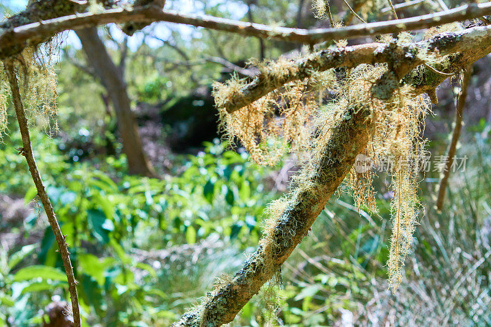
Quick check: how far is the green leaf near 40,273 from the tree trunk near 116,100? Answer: 88 inches
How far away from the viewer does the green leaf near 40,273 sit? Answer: 53 inches
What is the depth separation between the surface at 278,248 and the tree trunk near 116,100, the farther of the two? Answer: 101 inches
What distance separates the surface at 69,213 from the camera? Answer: 62 inches
